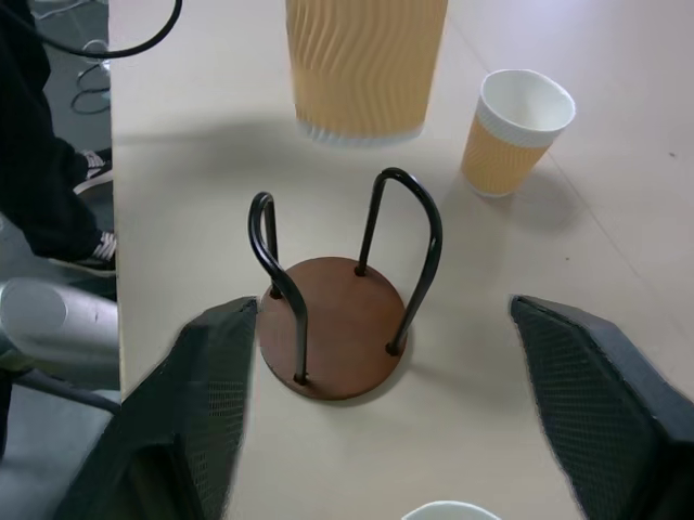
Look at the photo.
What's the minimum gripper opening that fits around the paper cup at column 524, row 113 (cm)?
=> It's about 6.4 centimetres across.
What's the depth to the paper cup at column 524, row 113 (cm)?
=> Estimated at 35.4 centimetres.
